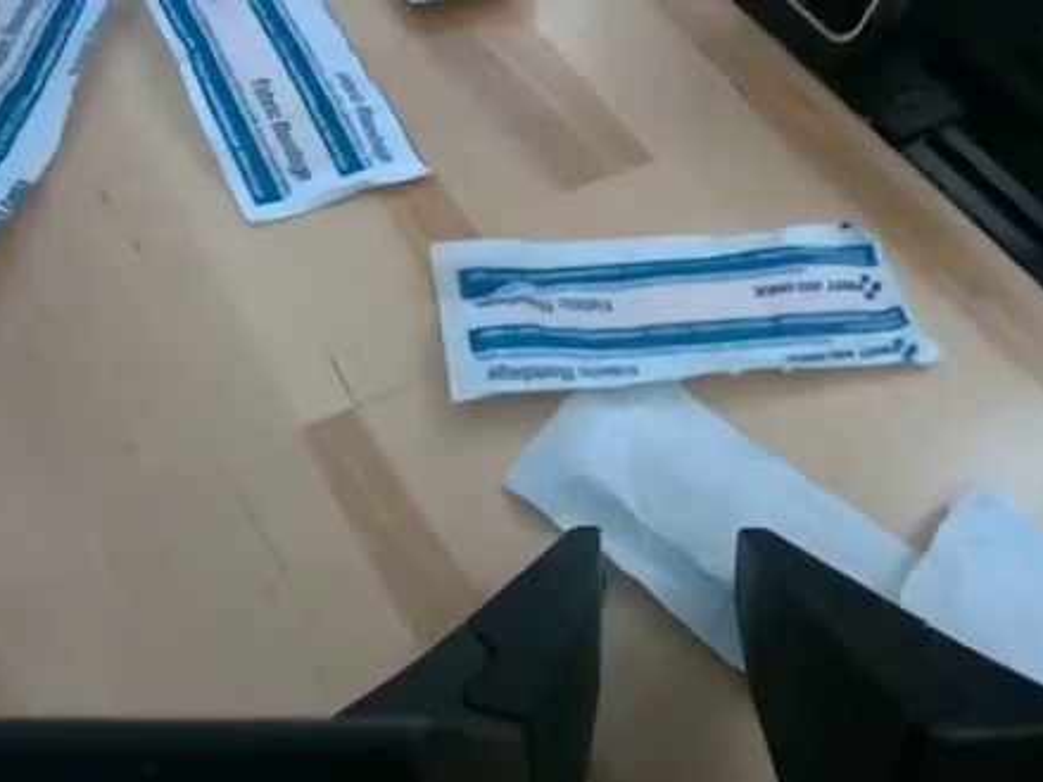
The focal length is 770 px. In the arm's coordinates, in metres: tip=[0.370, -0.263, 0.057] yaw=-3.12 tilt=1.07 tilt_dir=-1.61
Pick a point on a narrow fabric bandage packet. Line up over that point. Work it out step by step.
Narrow fabric bandage packet: at (640, 310)
Where the gripper would land: (667, 585)
Gap right in the picture ≈ -0.003 m
Gap up in the picture ≈ 0.049 m
Picture right, in the arm's axes = (cos(yaw), sin(yaw)) = (cos(-3.12), sin(-3.12)) = (-1.000, -0.022)
Picture up, in the arm's axes = (-sin(yaw), cos(yaw)) = (0.022, -1.000)
Move = gap right × picture right + gap up × picture up = -0.003 × (-1.000, -0.022) + 0.049 × (0.022, -1.000) = (0.004, -0.049) m
New position = tip + move = (0.370, -0.263) + (0.004, -0.049) = (0.374, -0.312) m
Distance to move = √(0.004² + (-0.049)²) = 0.049 m
Lined up to begin with (within 0.02 m)? 0.049 ≥ 0.02, so no
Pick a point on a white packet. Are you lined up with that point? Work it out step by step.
White packet: at (635, 467)
Where the gripper would land: (667, 585)
Gap right in the picture ≈ -0.005 m
Gap up in the picture ≈ 0.018 m
Picture right, in the arm's axes = (cos(yaw), sin(yaw)) = (cos(-3.12), sin(-3.12)) = (-1.000, -0.022)
Picture up, in the arm's axes = (-sin(yaw), cos(yaw)) = (0.022, -1.000)
Move = gap right × picture right + gap up × picture up = -0.005 × (-1.000, -0.022) + 0.018 × (0.022, -1.000) = (0.005, -0.018) m
New position = tip + move = (0.370, -0.263) + (0.005, -0.018) = (0.375, -0.281) m
Distance to move = √(0.005² + (-0.018)²) = 0.019 m
Lined up (within 0.02 m)? 0.019 < 0.02, so yes
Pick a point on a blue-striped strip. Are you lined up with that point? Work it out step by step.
Blue-striped strip: at (3, 129)
Where the gripper would land: (667, 585)
Gap right in the picture ≈ -0.116 m
Gap up in the picture ≈ 0.070 m
Picture right, in the arm's axes = (cos(yaw), sin(yaw)) = (cos(-3.12), sin(-3.12)) = (-1.000, -0.022)
Picture up, in the arm's axes = (-sin(yaw), cos(yaw)) = (0.022, -1.000)
Move = gap right × picture right + gap up × picture up = -0.116 × (-1.000, -0.022) + 0.070 × (0.022, -1.000) = (0.118, -0.067) m
New position = tip + move = (0.370, -0.263) + (0.118, -0.067) = (0.488, -0.330) m
Distance to move = √(0.118² + (-0.067)²) = 0.136 m
Lined up (within 0.02 m)? 0.136 ≥ 0.02, so no
